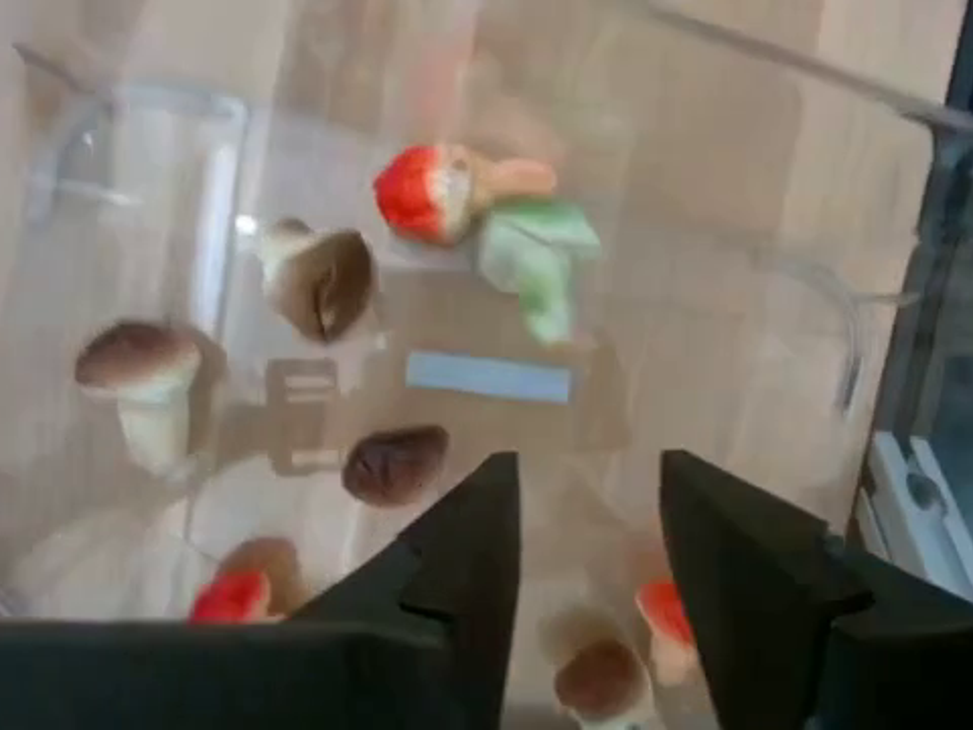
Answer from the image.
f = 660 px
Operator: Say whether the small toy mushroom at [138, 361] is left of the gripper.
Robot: yes
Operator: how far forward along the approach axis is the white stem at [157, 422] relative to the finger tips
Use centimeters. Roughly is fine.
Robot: roughly 4 cm
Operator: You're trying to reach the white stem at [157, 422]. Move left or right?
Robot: left
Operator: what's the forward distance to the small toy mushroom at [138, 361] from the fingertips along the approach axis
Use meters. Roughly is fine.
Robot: roughly 0.05 m
